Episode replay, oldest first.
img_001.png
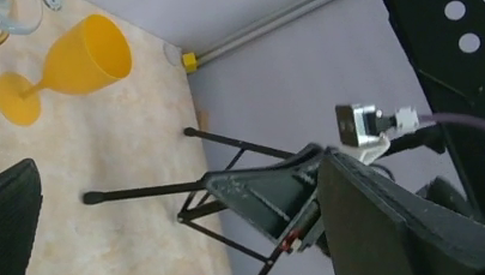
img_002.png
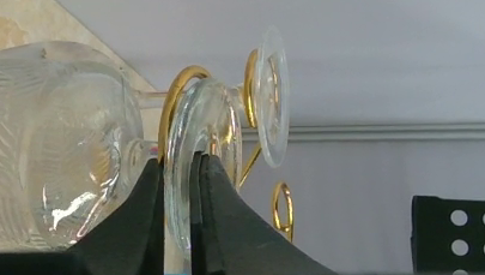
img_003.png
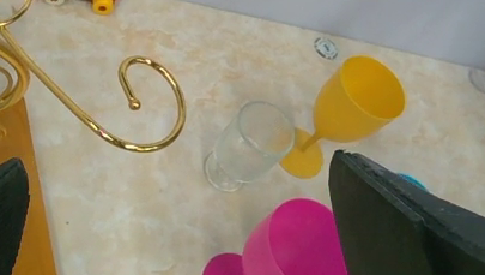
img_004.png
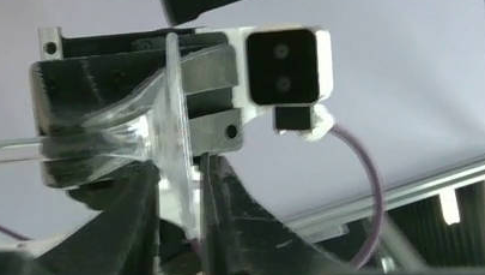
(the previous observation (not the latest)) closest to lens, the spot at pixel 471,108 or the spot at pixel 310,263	The spot at pixel 310,263
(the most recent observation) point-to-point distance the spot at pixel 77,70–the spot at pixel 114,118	5.2 cm
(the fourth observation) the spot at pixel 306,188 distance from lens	95.3 cm
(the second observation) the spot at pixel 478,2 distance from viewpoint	64.8 cm
